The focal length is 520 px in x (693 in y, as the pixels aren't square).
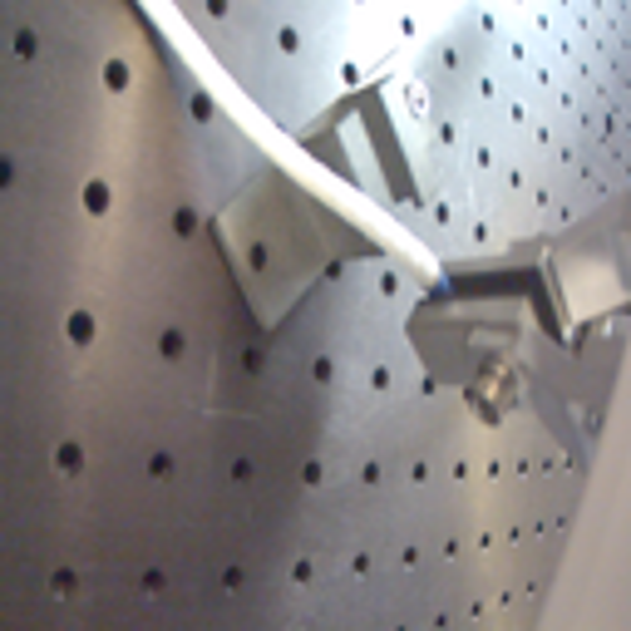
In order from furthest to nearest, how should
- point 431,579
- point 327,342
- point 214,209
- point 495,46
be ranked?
point 495,46, point 431,579, point 327,342, point 214,209

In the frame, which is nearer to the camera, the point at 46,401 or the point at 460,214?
the point at 46,401

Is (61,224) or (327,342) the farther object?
(327,342)

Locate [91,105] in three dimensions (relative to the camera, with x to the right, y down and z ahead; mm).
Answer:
(-56, -40, 115)

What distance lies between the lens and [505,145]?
21.7 cm

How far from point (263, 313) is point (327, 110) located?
0.170 feet

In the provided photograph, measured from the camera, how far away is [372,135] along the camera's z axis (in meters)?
0.145

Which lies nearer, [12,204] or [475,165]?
[12,204]

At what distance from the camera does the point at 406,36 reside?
18.6 centimetres

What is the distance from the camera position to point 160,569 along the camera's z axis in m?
0.128

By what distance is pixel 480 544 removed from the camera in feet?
0.695

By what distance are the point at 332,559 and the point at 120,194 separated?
0.350 ft

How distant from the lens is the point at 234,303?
5.54 inches

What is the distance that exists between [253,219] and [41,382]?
2.53 inches

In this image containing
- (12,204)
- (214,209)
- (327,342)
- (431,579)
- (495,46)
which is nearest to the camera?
(12,204)

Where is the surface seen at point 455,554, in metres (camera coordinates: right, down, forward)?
(0.056, 0.073, 0.201)

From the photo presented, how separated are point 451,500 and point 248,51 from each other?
0.476 feet

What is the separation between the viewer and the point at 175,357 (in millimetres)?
132

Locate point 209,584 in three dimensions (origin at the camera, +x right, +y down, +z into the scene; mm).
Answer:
(-31, 56, 137)

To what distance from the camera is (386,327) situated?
0.572 feet

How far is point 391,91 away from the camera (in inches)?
5.40

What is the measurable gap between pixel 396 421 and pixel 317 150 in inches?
3.11

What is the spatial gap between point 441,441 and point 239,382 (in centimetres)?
8.8
